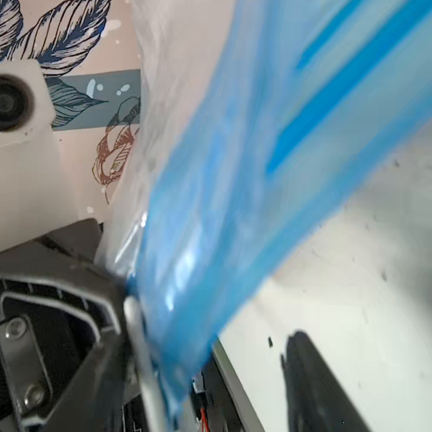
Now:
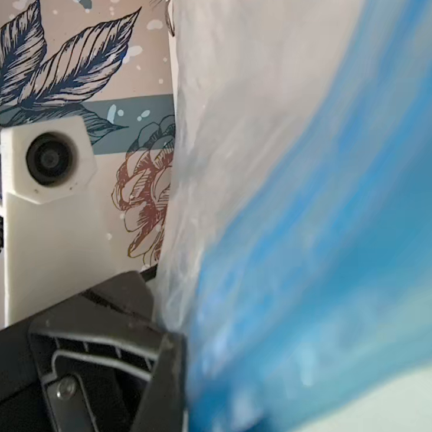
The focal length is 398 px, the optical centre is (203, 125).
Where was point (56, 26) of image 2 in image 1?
[32, 0]
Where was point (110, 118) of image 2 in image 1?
[89, 92]
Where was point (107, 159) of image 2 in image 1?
[86, 133]
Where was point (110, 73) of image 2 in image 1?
[88, 47]
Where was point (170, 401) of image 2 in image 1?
on the gripper
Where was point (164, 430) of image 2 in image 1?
on the gripper
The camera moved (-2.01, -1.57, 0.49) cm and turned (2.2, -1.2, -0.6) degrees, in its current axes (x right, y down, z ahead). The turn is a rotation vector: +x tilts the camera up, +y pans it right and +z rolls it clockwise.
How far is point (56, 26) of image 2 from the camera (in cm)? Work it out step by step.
In image 1: (32, 0)
Lens distortion: small, but non-square pixels can throw off triangulation
Depth: about 65.6 cm
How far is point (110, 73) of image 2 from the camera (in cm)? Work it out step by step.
In image 1: (88, 47)
Lens distortion: small, but non-square pixels can throw off triangulation
Depth: about 67.2 cm
